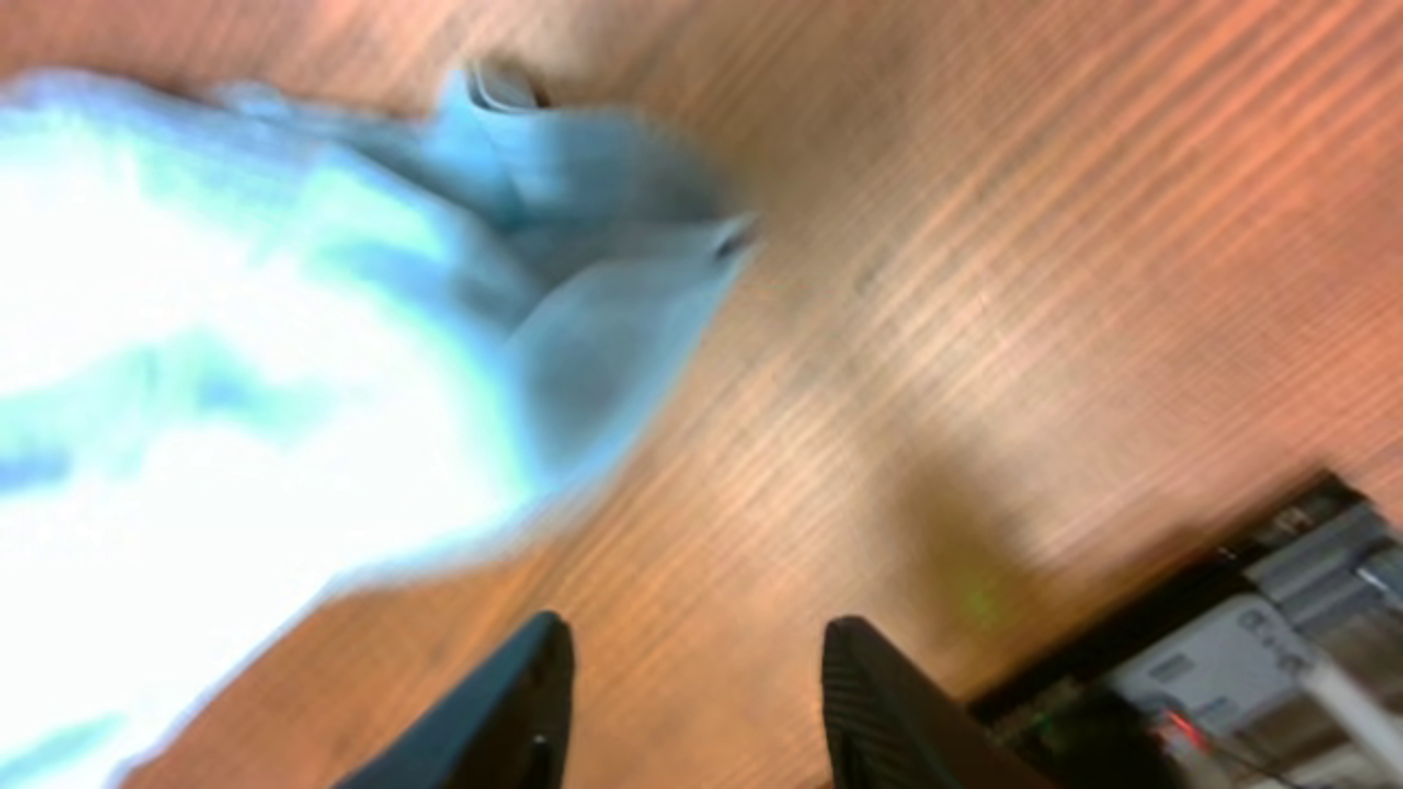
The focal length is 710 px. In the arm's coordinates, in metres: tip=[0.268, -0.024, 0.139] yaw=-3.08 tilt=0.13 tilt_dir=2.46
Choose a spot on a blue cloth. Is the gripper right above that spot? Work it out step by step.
Blue cloth: at (358, 314)
Where the gripper would land: (653, 275)
Error right in the picture ≈ -0.090 m
Error up in the picture ≈ -0.008 m
Picture right, in the arm's axes = (cos(yaw), sin(yaw)) = (cos(-3.08), sin(-3.08)) = (-0.998, -0.062)
Picture up, in the arm's axes = (-sin(yaw), cos(yaw)) = (0.062, -0.998)
Move = error right × picture right + error up × picture up = -0.090 × (-0.998, -0.062) + (-0.008) × (0.062, -0.998) = (0.089, 0.014) m
Goal = tip + move = (0.268, -0.024) + (0.089, 0.014) = (0.357, -0.010) m
Length of the move = √(0.089² + 0.014²) = 0.090 m
Lined up (within 0.02 m)? 0.090 ≥ 0.02, so no
